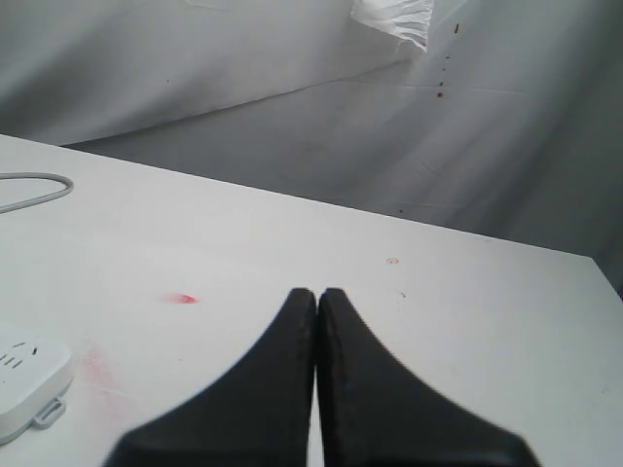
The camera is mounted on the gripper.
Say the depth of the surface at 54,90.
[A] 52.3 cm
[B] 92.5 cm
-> B
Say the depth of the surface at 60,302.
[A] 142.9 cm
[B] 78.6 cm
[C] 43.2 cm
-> C
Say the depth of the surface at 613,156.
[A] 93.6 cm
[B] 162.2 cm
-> A
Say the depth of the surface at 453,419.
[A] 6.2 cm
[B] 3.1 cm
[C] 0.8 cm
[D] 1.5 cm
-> A
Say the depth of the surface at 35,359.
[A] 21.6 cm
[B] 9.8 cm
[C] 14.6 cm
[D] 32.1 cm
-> D
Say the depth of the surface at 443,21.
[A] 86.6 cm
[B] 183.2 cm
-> A
